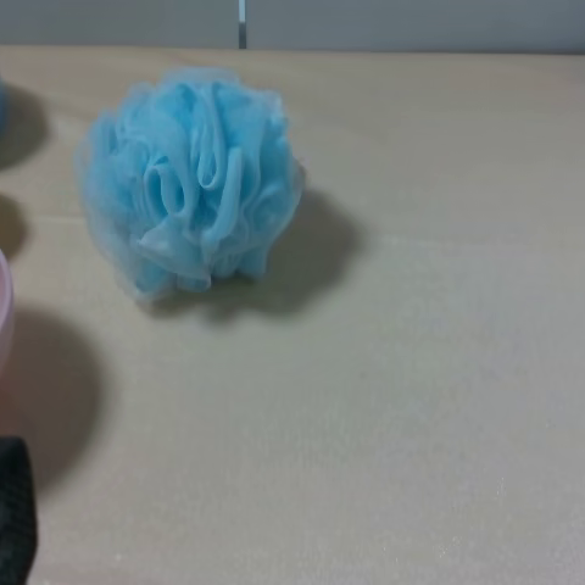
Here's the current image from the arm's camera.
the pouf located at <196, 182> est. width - 13 cm
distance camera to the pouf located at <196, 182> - 43 cm
